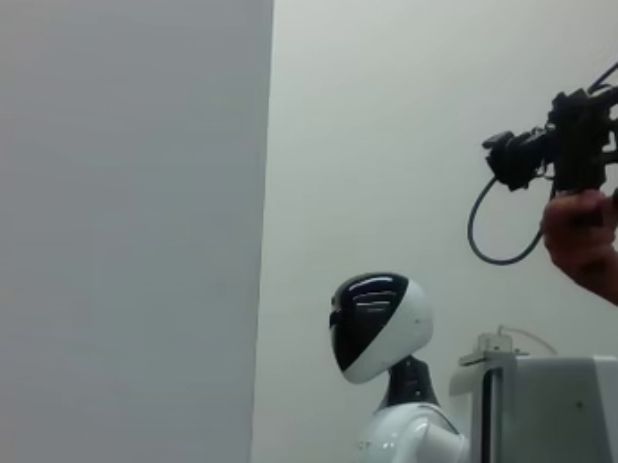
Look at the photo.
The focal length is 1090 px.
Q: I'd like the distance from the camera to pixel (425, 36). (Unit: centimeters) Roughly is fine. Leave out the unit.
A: 265
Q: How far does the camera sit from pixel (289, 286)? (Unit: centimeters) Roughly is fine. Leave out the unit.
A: 248
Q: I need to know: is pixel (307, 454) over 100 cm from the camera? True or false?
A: true
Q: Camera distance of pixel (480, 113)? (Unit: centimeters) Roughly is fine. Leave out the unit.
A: 264
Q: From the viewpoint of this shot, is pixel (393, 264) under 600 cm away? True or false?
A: true
